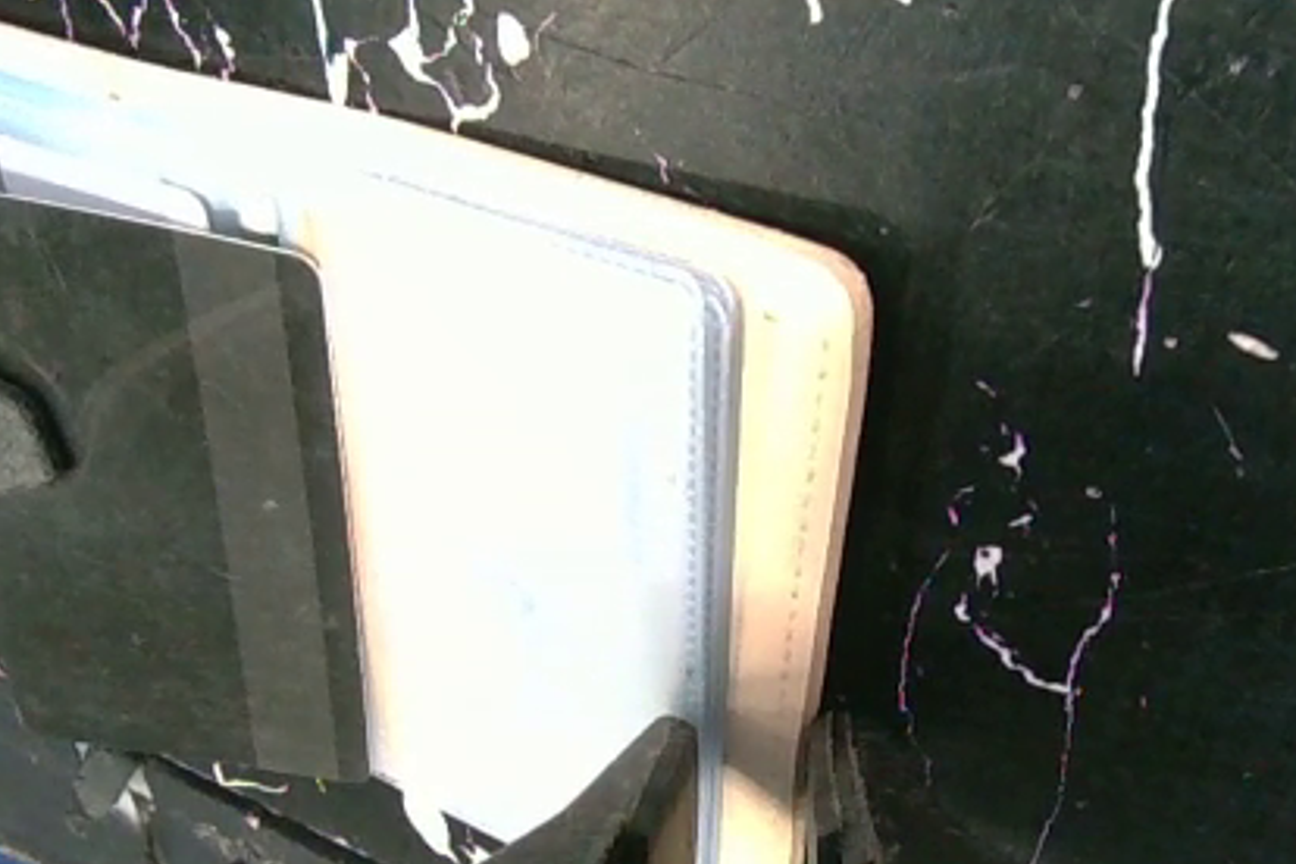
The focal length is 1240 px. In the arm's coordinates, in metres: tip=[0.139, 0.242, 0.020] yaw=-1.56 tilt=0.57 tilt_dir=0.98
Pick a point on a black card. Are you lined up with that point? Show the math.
Black card: pixel (167, 586)
Spot straight below the gripper: (752, 735)
Gap right in the picture ≈ -0.086 m
Gap up in the picture ≈ 0.002 m
Picture right, in the arm's axes = (cos(yaw), sin(yaw)) = (cos(-1.56), sin(-1.56)) = (0.011, -1.000)
Picture up, in the arm's axes = (-sin(yaw), cos(yaw)) = (1.000, 0.011)
Move = gap right × picture right + gap up × picture up = -0.086 × (0.011, -1.000) + 0.002 × (1.000, 0.011) = (0.001, 0.086) m
New position = tip + move = (0.139, 0.242) + (0.001, 0.086) = (0.140, 0.328) m
Length of the move = √(0.001² + 0.086²) = 0.086 m
Lined up (within 0.02 m)? 0.086 ≥ 0.02, so no
